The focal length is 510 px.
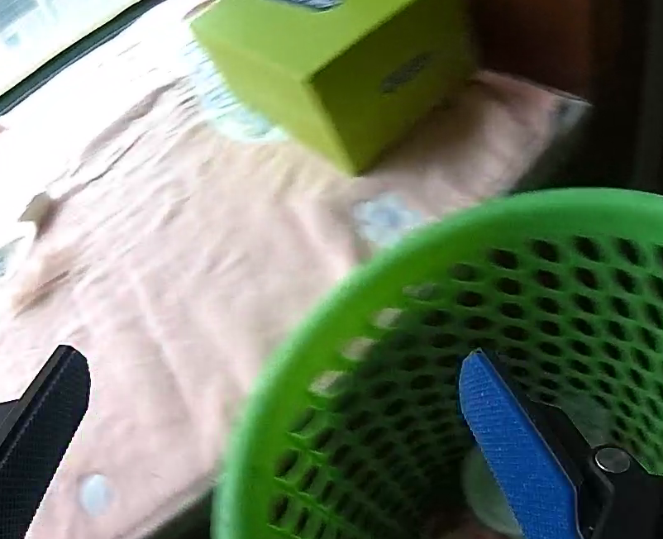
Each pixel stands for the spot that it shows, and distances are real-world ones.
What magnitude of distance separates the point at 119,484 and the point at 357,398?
0.454 feet

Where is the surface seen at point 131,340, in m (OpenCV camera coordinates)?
(-0.127, 0.048, 0.308)

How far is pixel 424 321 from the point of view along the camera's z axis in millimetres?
278

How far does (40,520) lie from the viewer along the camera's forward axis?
0.236m

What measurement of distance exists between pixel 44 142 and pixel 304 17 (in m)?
0.406

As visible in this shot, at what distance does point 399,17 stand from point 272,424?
249 millimetres

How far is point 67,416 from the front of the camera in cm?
9.6

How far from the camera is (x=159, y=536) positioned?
8.93 inches

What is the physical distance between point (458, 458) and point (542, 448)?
312 millimetres

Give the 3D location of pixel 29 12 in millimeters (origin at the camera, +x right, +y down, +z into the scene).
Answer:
(-503, -425, 665)

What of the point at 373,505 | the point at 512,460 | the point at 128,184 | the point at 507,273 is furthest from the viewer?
the point at 128,184

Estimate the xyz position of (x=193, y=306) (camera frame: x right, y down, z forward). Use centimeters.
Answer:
(-8.7, 2.4, 31.3)

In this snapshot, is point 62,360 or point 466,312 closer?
point 62,360

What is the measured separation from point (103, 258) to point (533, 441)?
0.360 metres

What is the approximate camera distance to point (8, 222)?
0.453 m

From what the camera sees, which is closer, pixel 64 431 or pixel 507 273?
pixel 64 431

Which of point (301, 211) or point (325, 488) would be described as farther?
point (301, 211)

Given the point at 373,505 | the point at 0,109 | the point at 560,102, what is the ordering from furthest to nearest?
1. the point at 0,109
2. the point at 560,102
3. the point at 373,505

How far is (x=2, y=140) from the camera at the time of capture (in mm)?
602

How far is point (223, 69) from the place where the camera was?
42.2 centimetres

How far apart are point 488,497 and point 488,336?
0.125 metres

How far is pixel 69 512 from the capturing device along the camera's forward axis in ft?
0.781

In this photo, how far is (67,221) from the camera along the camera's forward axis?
0.420 m
